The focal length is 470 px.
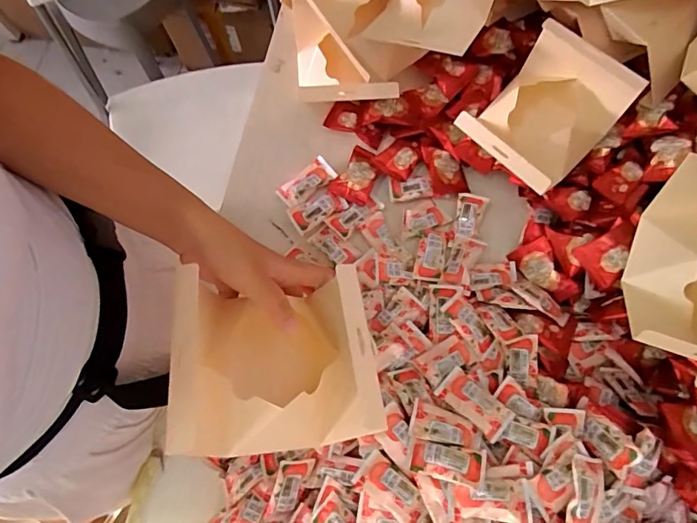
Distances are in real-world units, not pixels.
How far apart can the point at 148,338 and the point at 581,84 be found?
53.0 cm

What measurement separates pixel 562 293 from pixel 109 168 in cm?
48.2

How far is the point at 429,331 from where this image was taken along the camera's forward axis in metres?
0.539

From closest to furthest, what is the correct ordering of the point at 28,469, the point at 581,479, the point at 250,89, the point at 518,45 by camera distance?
the point at 28,469 < the point at 581,479 < the point at 518,45 < the point at 250,89

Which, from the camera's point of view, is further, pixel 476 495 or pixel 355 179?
pixel 355 179

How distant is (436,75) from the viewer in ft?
2.046

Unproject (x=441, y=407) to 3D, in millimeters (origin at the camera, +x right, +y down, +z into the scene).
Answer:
(97, 153, 491)

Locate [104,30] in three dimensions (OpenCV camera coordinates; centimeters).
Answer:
(-52.5, -49.6, 100.5)

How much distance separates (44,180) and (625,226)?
1.844 ft

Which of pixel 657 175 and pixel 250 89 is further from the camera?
pixel 250 89

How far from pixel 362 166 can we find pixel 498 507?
40.5 centimetres

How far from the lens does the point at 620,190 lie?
1.740ft

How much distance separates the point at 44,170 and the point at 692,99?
26.29 inches

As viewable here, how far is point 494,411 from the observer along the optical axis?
0.475 m

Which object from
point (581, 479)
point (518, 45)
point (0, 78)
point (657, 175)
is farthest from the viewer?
point (518, 45)

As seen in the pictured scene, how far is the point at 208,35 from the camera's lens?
1.244 meters

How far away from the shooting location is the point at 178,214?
341 millimetres

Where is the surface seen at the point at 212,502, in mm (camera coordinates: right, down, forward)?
(-151, 268, 519)

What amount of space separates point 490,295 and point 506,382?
105mm

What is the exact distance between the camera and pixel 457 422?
474 millimetres

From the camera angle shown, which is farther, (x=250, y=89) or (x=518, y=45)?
(x=250, y=89)

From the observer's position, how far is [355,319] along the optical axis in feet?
1.152

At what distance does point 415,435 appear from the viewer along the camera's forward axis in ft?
1.524
